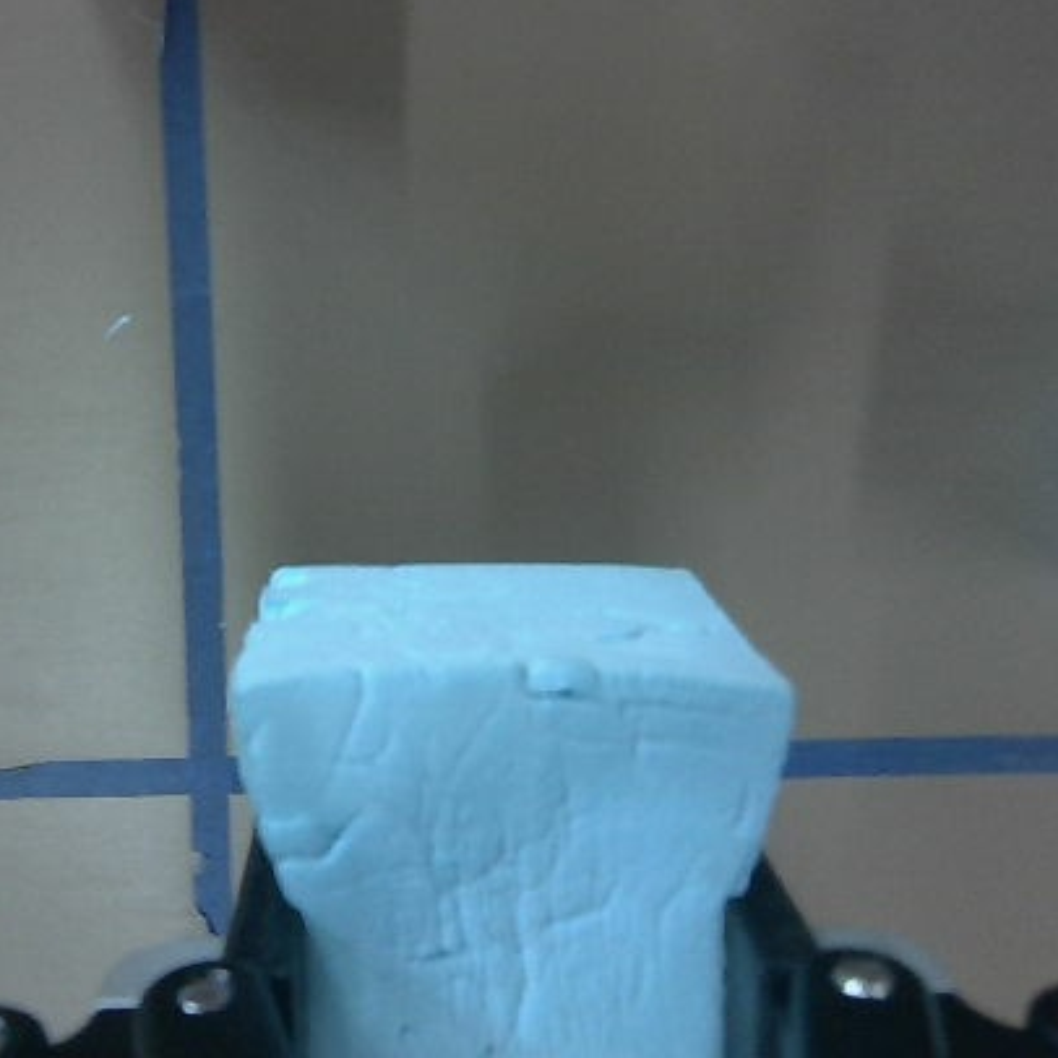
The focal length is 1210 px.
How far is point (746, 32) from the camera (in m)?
0.28
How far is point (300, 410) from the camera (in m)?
0.30
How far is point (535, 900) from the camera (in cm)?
13.3
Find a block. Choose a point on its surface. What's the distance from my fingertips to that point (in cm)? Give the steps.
Where the fingertips would meet: at (494, 871), depth ≈ 16.0 cm
Block: at (512, 770), depth ≈ 13.3 cm
Forward = object depth − fingertip depth = 13.3 − 16.0 = -2.7 cm
Right of the fingertips ≈ 0.0 cm
Down from the fingertips ≈ -2.1 cm
Distance = √(forward² + right² + down²) = √((-2.7)² + 0.0² + (-2.1)²) = 3.4 cm
